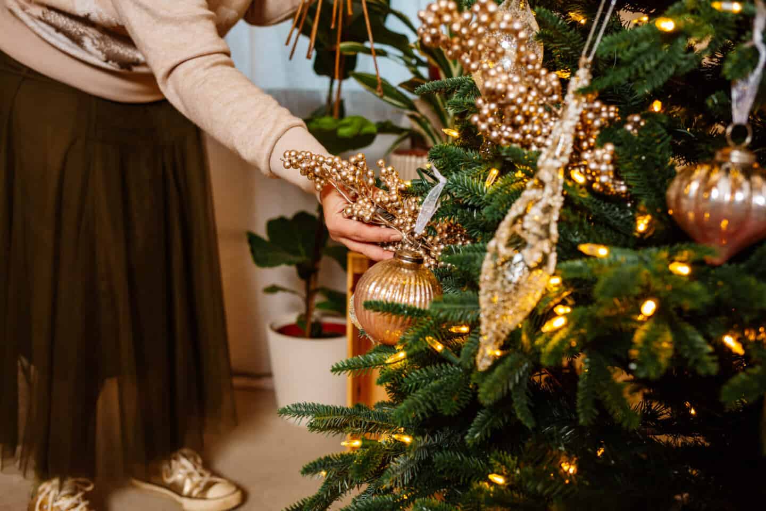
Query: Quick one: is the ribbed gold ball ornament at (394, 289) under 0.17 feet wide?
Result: No.
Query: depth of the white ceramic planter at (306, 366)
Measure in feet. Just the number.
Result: 6
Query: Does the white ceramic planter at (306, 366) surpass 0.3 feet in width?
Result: Yes.
